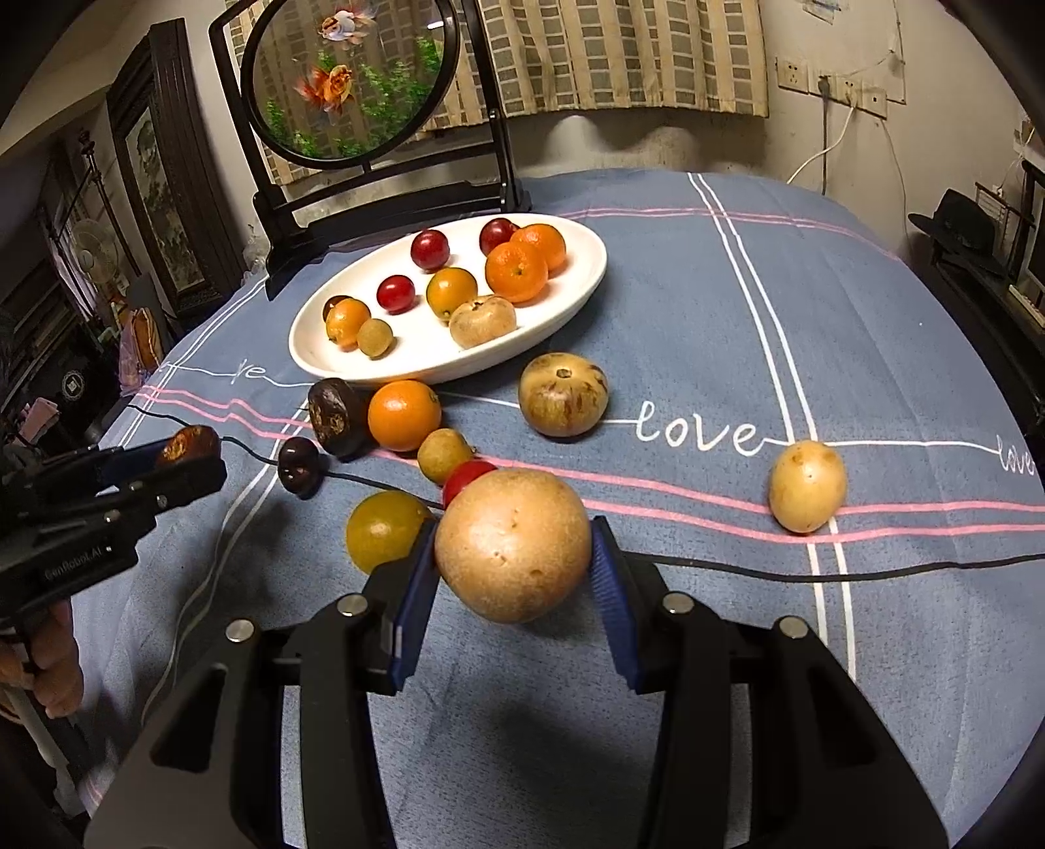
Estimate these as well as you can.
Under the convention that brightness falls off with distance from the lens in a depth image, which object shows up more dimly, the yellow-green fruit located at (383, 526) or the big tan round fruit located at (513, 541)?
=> The yellow-green fruit
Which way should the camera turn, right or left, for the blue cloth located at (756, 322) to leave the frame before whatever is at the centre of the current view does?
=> Left
